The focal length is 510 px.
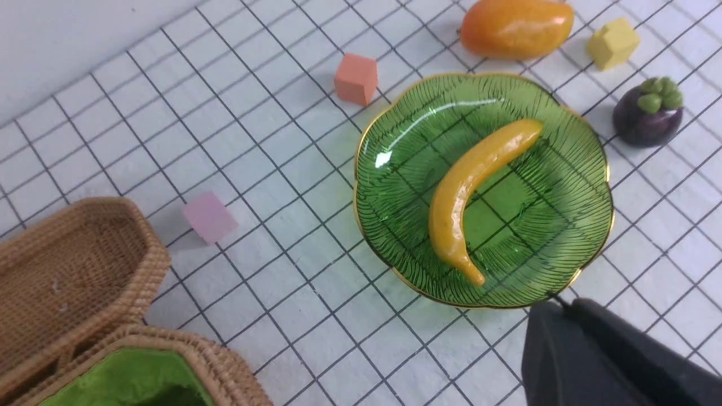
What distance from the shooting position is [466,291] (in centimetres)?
43.6

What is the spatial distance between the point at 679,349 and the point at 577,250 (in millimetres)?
114

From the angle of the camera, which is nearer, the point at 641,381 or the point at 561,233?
the point at 641,381

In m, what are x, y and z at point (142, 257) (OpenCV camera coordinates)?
(-0.177, 0.039, 0.408)

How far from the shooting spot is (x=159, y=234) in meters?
0.486

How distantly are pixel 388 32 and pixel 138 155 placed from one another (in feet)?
0.954

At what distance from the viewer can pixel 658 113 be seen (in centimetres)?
45.4

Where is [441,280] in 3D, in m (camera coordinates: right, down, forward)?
(0.066, 0.062, 0.442)

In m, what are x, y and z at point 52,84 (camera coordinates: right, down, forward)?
(-0.343, -0.137, 0.561)

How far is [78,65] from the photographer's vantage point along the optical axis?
0.557 meters

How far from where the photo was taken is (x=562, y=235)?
1.510 ft

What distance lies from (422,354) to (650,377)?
36.5 centimetres

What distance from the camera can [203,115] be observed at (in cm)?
53.0

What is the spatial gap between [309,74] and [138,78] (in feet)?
0.610

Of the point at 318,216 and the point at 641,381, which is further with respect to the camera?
the point at 318,216

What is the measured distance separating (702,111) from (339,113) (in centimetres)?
35.5

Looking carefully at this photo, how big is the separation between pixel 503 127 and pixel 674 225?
0.177 meters

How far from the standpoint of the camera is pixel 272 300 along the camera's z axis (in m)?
0.461

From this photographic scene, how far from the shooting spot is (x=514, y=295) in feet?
1.424

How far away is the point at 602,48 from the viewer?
1.681 feet

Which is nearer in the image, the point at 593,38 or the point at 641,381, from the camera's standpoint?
the point at 641,381
